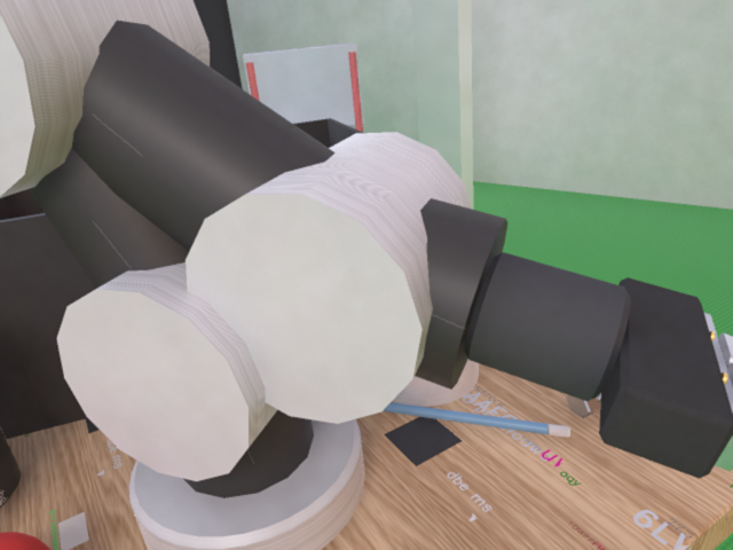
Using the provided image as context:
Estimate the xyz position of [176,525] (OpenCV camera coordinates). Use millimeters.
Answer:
(-102, 134, 293)

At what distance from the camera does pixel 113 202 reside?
9.87 inches

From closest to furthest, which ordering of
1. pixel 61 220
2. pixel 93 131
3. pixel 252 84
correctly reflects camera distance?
1. pixel 93 131
2. pixel 61 220
3. pixel 252 84

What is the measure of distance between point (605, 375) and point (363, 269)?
0.352ft

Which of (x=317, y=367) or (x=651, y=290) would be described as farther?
(x=651, y=290)

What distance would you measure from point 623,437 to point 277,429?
7.00 inches

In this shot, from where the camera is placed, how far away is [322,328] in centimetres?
22.7

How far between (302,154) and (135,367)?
0.415 feet

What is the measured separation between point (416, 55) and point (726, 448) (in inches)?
109.44

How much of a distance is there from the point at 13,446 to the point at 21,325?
0.322 feet

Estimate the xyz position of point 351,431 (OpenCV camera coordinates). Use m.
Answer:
(-0.010, 0.100, 0.348)

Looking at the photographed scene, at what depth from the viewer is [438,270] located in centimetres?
22.5

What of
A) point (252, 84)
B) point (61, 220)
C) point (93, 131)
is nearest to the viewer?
point (93, 131)

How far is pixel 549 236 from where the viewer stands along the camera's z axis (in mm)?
2375

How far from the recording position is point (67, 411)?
43.7cm

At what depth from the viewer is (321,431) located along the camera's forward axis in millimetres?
351

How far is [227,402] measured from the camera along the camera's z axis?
245mm

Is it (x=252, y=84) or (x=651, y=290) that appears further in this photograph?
(x=252, y=84)

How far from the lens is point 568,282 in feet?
0.76

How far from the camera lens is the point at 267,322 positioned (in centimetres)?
23.6

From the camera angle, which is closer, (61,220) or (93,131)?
(93,131)

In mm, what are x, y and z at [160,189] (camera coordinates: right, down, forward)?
(-90, -37, 239)

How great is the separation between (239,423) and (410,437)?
17.4 cm
